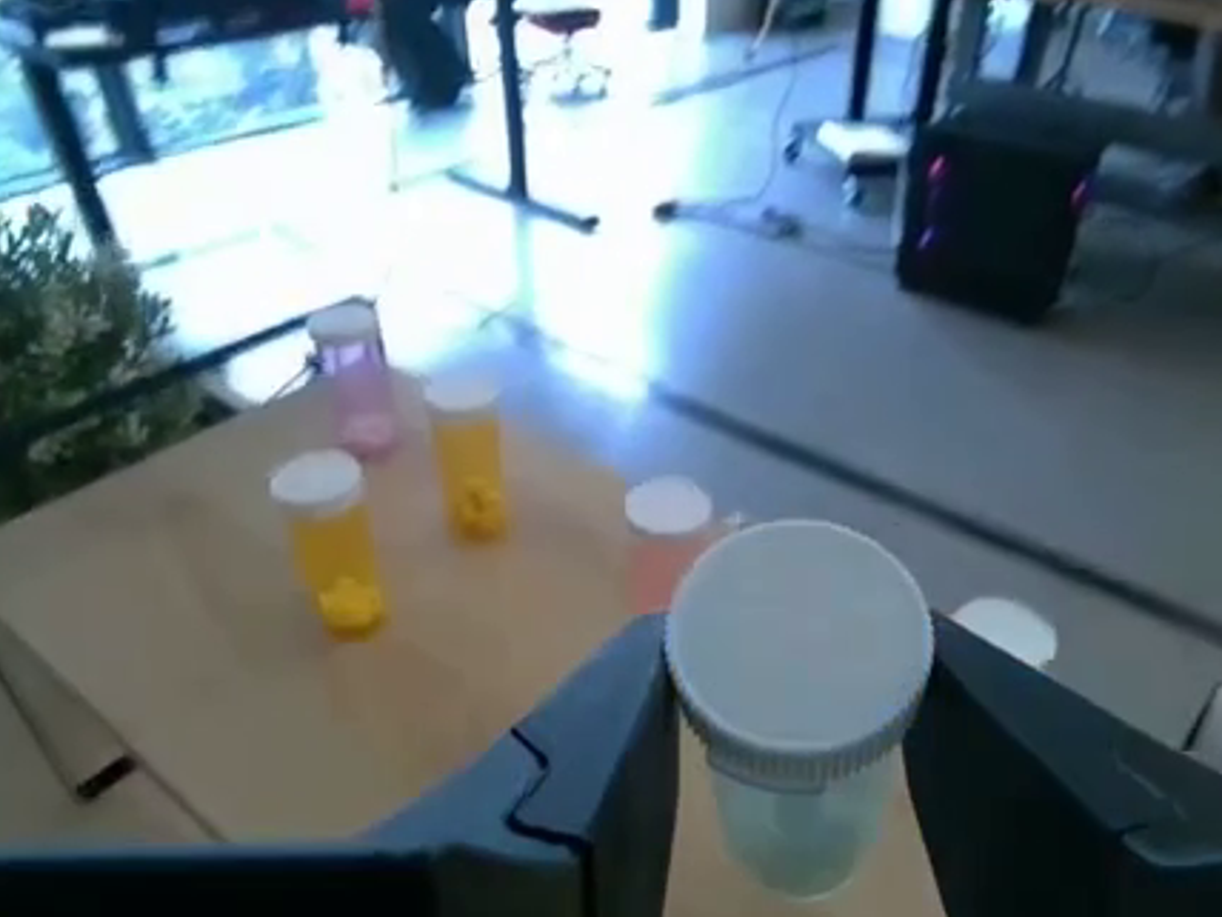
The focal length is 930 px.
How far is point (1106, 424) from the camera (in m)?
2.31
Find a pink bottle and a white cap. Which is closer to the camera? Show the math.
Pink bottle: at (346, 341), depth ≈ 36.6 cm
White cap: at (798, 644), depth ≈ 9.0 cm
Depths: 9.0 < 36.6
Closer to the camera: white cap
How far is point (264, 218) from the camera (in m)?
3.13
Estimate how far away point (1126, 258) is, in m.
3.15
